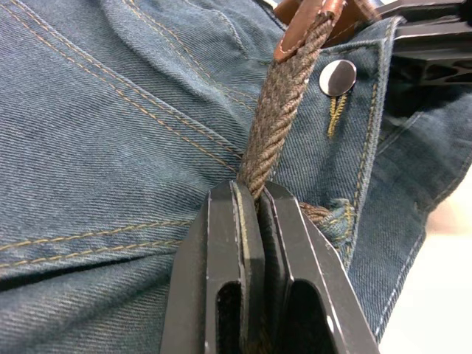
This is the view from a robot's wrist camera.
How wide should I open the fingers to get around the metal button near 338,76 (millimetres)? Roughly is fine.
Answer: 16
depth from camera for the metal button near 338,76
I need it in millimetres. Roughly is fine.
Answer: 118
